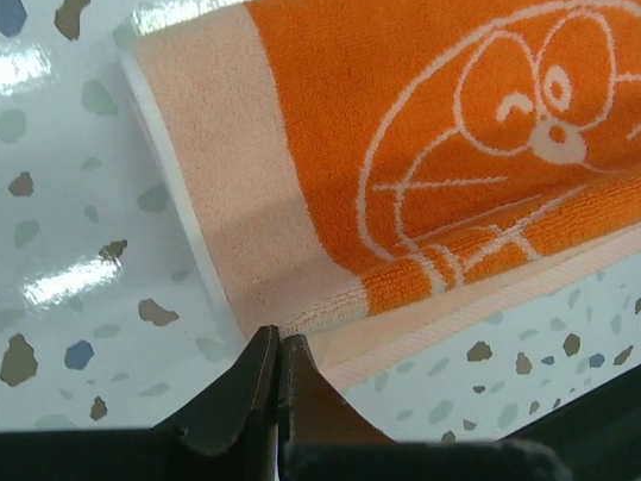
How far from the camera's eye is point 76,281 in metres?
0.204

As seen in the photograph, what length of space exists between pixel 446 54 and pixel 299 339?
0.143 meters

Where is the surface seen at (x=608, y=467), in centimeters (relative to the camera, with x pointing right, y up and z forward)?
(23.3, -18.3, 37.1)

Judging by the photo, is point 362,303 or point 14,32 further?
point 14,32

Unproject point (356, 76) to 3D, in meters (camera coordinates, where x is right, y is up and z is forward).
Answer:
(0.014, 0.066, 0.189)

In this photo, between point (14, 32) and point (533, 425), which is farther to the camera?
point (533, 425)

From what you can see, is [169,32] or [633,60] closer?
[169,32]

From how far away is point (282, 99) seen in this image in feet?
0.594

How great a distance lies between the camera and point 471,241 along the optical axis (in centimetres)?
16.7

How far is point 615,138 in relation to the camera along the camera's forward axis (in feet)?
0.758

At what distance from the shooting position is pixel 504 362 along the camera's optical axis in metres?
0.307

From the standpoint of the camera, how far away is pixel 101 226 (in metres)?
0.201

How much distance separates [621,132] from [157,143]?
0.714 ft

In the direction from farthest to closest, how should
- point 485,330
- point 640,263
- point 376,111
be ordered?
point 640,263 > point 485,330 > point 376,111

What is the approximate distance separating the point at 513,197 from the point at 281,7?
5.08 inches

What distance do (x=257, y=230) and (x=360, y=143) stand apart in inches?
2.19

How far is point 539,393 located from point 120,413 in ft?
0.904

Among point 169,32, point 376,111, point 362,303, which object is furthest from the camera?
point 376,111

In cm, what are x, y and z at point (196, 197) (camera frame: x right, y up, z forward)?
(-4.7, 1.6, 17.6)

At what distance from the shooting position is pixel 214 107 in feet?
0.571

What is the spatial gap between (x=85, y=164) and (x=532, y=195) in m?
0.195

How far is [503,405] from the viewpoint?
0.318 meters

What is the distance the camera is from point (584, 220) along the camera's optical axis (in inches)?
7.09
